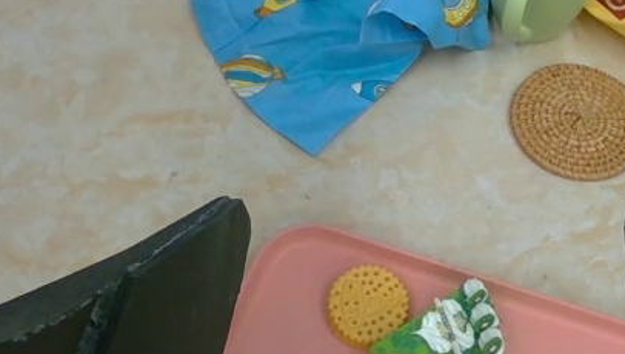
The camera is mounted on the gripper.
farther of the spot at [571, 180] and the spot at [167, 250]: the spot at [571, 180]
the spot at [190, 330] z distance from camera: 12 cm
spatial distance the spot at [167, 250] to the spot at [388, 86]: 38 cm
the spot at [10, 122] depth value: 49 cm
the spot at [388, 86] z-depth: 48 cm
